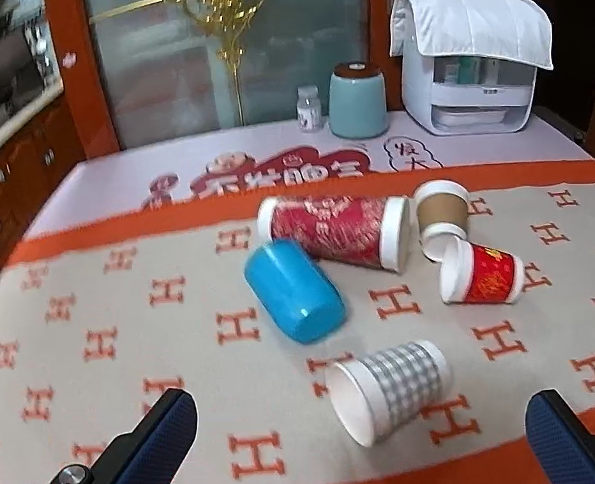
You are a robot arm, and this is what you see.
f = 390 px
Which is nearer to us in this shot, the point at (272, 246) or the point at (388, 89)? point at (272, 246)
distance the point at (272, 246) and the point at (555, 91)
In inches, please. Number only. 134.2
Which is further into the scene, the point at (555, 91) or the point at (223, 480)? point at (555, 91)
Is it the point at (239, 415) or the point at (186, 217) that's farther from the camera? point at (186, 217)
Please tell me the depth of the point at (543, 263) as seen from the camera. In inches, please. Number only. 17.1
